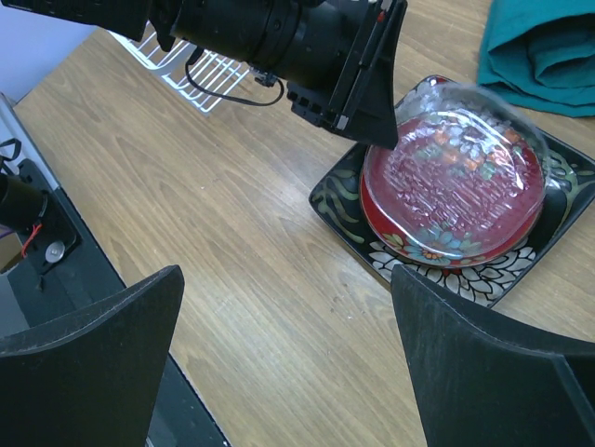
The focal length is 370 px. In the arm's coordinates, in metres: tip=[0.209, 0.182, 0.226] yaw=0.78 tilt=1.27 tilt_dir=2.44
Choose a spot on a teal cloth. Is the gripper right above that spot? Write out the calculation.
Teal cloth: at (537, 46)
Where the gripper would land: (356, 329)
Gap right in the image ≈ 0.200 m
Gap up in the image ≈ 0.255 m
Image right, in the arm's axes = (cos(yaw), sin(yaw)) = (cos(0.78), sin(0.78)) = (0.711, 0.703)
Image up, in the arm's axes = (-sin(yaw), cos(yaw)) = (-0.703, 0.711)
Move = gap right · image right + gap up · image up = 0.200 · (0.711, 0.703) + 0.255 · (-0.703, 0.711) = (-0.037, 0.322) m
Goal = tip + move = (0.209, 0.182) + (-0.037, 0.322) = (0.172, 0.504) m
Length of the move = √((-0.037)² + 0.322²) = 0.324 m
Lined up (within 0.02 m)? 0.324 ≥ 0.02, so no
